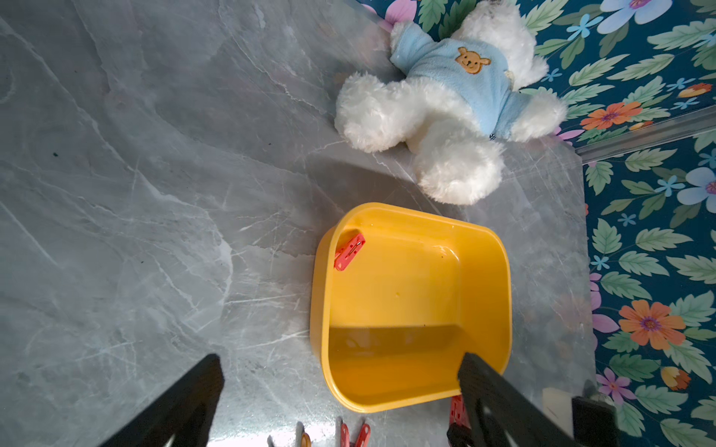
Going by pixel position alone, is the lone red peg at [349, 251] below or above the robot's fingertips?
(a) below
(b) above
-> b
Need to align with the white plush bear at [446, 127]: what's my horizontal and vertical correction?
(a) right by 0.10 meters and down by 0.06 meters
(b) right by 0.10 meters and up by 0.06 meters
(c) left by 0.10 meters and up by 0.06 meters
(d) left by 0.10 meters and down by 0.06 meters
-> b
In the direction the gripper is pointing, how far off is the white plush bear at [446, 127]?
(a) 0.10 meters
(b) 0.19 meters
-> b
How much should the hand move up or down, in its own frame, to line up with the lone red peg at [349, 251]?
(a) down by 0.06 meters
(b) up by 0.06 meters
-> a
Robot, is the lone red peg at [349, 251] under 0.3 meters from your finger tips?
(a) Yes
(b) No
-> a
